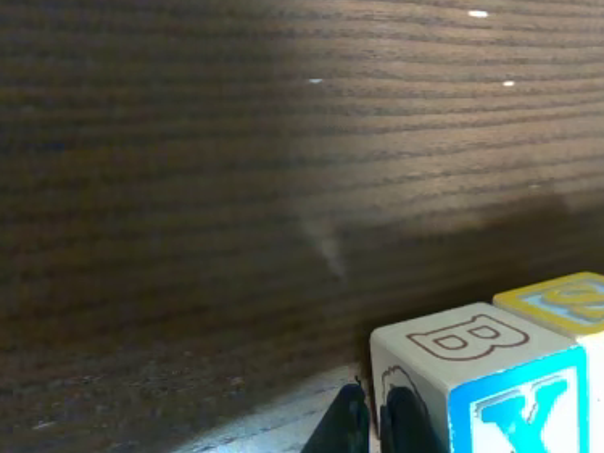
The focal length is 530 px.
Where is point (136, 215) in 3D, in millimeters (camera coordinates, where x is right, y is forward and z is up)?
(-27, 91, 2)

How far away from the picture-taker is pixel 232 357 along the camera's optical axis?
10.0 cm

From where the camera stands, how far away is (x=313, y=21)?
100mm

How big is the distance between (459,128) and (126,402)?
0.284ft

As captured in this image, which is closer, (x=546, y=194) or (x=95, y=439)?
(x=95, y=439)

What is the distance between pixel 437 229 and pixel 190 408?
0.204 ft

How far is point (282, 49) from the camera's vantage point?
0.322ft

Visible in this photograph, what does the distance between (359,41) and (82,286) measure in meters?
0.067

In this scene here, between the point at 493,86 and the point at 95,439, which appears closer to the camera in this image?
the point at 95,439

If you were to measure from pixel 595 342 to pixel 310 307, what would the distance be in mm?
54

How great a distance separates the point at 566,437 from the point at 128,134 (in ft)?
0.299

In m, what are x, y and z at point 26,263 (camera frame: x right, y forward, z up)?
(-0.041, 0.086, -0.006)

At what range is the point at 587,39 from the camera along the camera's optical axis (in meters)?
0.129

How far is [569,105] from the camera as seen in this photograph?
0.129 metres

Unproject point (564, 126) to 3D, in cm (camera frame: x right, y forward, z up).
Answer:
(6.9, 12.9, 2.6)

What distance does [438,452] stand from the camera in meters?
0.066

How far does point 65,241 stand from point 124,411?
30mm

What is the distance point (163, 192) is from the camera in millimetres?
92

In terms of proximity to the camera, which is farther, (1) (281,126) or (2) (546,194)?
(2) (546,194)

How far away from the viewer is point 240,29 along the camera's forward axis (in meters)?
0.095

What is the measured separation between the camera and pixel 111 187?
0.293 feet
